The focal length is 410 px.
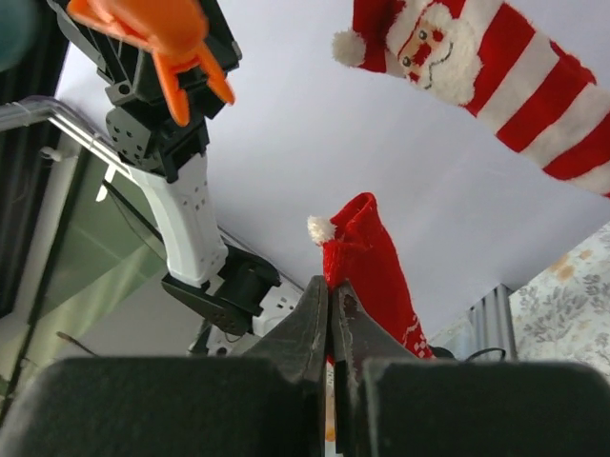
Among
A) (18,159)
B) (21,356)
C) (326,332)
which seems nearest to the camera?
(326,332)

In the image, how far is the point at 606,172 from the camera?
0.191 m

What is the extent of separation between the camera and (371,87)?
0.658 meters

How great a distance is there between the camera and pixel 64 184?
10.040 feet

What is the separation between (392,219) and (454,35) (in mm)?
568

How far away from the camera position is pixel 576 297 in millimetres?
530

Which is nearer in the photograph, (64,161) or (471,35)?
(471,35)

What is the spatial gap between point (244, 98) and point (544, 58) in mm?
623

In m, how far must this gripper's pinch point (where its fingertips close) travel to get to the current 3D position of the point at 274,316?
0.385

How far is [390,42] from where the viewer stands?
207mm

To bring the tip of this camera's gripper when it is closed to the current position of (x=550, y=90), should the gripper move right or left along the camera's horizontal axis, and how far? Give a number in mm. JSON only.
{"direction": "right", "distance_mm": 104}

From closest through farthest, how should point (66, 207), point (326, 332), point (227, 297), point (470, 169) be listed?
point (326, 332), point (227, 297), point (470, 169), point (66, 207)

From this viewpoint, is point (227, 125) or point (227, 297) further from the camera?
point (227, 125)

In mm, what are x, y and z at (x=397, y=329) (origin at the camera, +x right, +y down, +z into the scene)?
(37, 40, 161)

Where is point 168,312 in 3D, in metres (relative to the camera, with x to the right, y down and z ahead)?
(-0.831, 0.517, 2.576)

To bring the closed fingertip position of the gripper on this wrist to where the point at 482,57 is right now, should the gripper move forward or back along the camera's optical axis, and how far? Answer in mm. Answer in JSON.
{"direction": "forward", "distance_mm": 40}

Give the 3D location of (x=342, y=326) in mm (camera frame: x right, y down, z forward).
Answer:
(9, 22, 93)

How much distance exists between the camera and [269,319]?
51.8 cm

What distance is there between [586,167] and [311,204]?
61.4 centimetres

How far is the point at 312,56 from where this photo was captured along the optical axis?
2.193ft

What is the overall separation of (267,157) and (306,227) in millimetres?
155

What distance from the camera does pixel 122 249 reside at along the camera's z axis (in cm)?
326.8

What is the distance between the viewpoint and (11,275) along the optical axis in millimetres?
3496

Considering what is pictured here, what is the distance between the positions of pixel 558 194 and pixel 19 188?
326.9 cm

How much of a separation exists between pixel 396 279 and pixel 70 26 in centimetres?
32.8

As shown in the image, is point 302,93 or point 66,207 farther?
point 66,207

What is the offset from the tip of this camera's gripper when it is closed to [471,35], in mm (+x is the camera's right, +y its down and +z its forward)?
(68, -111, 39)
